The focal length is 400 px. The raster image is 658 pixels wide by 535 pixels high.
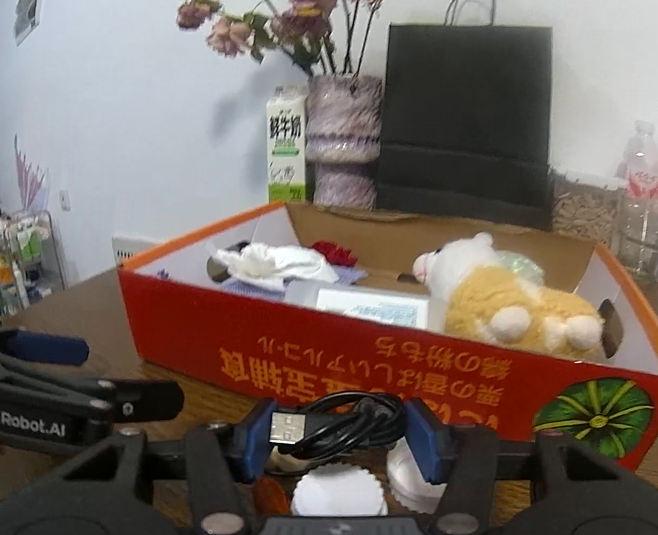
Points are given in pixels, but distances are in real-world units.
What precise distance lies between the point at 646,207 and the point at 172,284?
0.58 metres

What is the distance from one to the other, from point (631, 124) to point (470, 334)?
0.56 metres

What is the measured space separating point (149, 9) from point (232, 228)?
0.98 m

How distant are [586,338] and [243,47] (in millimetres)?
625

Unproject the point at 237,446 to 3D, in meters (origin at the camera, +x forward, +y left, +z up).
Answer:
(0.090, 0.023, -0.044)

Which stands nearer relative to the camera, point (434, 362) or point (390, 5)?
point (434, 362)

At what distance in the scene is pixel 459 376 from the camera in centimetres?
16.4

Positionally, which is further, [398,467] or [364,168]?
[364,168]

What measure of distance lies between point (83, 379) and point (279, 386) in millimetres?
111

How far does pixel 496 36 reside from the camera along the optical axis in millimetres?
463

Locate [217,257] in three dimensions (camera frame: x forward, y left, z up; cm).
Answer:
(28.2, 8.0, 0.8)

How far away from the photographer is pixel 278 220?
16.54 inches

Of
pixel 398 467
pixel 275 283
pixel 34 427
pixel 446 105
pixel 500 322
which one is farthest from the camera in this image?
pixel 446 105

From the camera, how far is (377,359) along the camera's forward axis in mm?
179

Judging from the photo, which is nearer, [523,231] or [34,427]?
[34,427]

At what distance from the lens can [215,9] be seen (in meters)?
0.60

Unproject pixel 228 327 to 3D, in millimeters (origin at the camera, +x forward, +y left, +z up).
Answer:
(211, 55, -32)

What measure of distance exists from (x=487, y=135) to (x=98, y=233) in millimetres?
1325

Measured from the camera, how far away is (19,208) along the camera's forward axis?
1704 millimetres

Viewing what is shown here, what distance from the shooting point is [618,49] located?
44.9 cm

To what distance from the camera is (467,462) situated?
0.07 metres

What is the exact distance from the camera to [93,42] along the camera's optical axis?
3.392ft

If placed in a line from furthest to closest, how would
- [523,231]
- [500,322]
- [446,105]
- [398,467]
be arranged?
1. [446,105]
2. [523,231]
3. [500,322]
4. [398,467]
